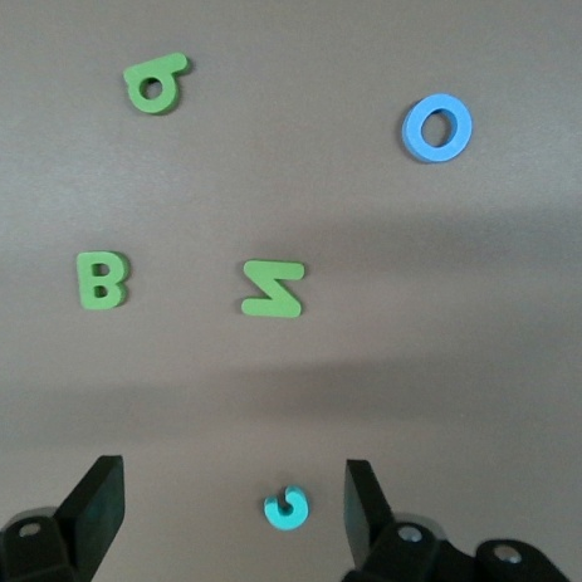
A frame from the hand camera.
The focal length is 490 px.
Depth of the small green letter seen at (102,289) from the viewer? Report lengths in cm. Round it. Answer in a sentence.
Seen from the camera, the small green letter seen at (102,289) lies at a depth of 27 centimeters.
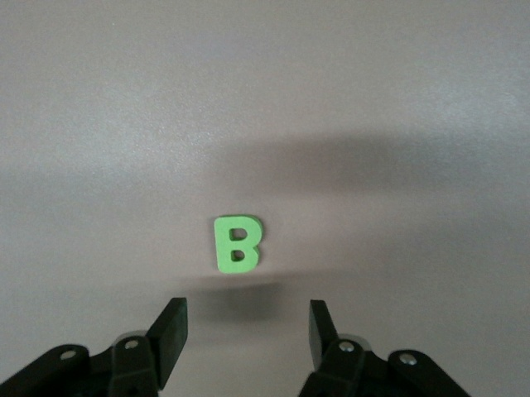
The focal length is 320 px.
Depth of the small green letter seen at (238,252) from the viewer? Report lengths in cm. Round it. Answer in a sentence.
Seen from the camera, the small green letter seen at (238,252) lies at a depth of 18 centimeters.
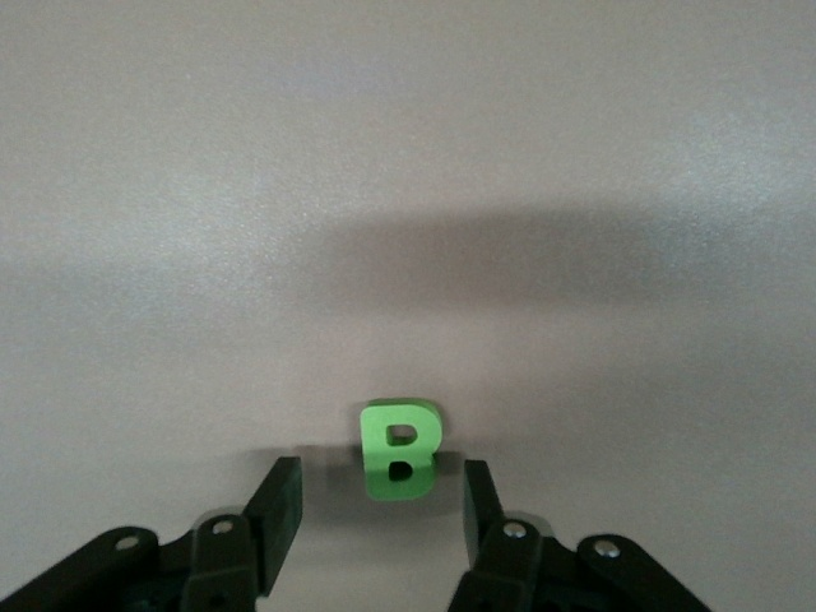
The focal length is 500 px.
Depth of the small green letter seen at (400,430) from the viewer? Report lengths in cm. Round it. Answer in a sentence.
Seen from the camera, the small green letter seen at (400,430) lies at a depth of 16 centimeters.
